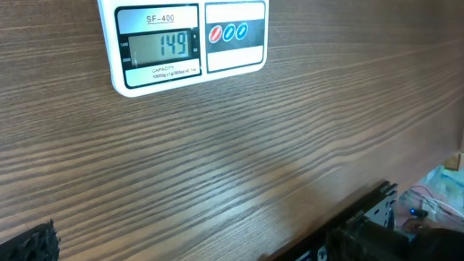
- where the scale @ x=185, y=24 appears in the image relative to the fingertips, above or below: above
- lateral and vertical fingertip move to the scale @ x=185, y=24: left: 0 inches; up: 2 inches
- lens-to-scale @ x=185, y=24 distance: 9 inches
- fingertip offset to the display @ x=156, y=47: left: 1 inch; up: 2 inches; forward: 6 inches
